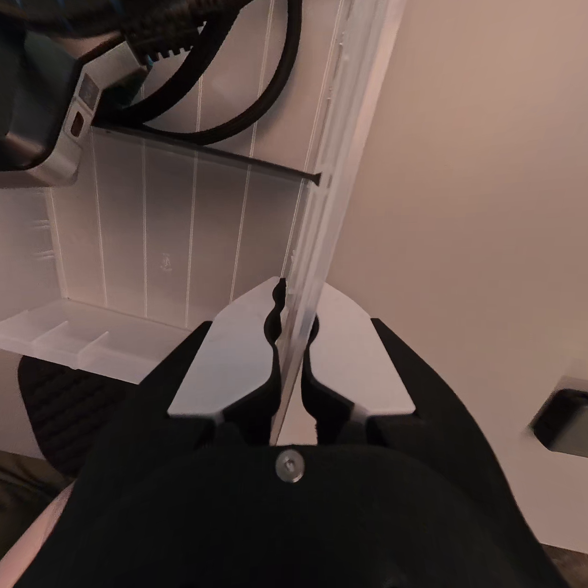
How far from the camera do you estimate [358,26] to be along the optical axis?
0.355 ft

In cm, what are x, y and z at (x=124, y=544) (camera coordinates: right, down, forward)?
(-2.8, 4.1, 4.1)

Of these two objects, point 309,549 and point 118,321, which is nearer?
point 309,549

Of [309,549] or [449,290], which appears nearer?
[309,549]

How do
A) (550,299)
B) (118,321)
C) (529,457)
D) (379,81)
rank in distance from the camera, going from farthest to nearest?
(529,457) > (118,321) > (550,299) > (379,81)

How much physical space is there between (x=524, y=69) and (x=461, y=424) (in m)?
0.180

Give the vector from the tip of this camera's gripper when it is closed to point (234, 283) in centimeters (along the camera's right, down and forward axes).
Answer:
(-4.4, -0.1, 4.2)

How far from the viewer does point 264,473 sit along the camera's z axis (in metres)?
0.049

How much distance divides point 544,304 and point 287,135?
20.5cm

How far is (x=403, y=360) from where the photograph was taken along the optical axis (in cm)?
7.8

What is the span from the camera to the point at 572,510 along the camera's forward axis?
25.1cm

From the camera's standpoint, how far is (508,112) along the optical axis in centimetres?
13.4

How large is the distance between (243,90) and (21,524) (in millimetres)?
564

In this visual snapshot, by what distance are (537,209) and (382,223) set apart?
91mm

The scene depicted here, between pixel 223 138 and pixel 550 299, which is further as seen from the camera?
pixel 550 299

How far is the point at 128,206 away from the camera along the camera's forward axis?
0.174 meters

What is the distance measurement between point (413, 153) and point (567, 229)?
0.354 ft

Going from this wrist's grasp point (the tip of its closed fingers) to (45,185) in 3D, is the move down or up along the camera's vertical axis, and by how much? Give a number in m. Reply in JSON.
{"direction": "up", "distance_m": 0.031}

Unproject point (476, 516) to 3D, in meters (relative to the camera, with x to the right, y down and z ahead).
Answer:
(0.032, 0.039, 0.043)

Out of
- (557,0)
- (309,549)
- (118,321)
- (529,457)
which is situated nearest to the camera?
(309,549)

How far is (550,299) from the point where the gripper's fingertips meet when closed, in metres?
0.179

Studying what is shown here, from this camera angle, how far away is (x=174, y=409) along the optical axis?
6.5 centimetres

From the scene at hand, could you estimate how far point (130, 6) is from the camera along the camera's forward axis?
63 mm

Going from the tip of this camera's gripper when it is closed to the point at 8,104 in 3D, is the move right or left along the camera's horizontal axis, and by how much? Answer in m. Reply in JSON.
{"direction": "left", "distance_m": 0.077}

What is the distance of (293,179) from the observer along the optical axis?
0.155 meters

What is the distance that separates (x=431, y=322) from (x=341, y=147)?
0.156 m

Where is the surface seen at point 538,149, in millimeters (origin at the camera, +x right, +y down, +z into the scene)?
(138, -81, 139)
